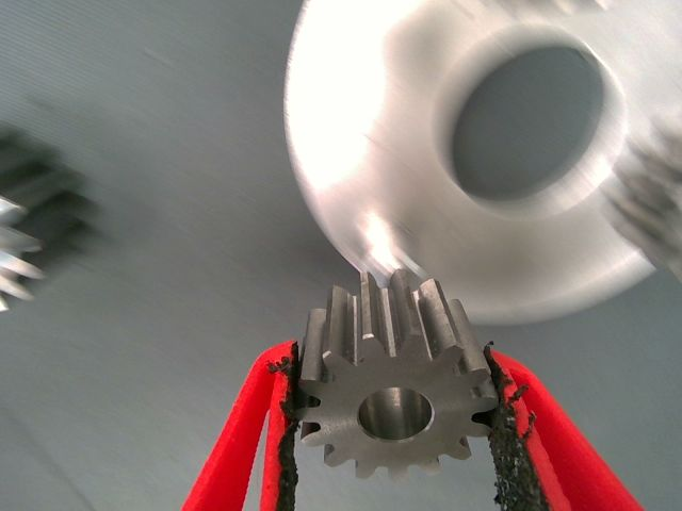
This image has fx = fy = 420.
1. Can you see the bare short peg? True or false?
false
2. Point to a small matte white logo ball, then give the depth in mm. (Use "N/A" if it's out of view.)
N/A
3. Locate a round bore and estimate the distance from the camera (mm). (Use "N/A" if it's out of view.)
(393, 397), 91 mm
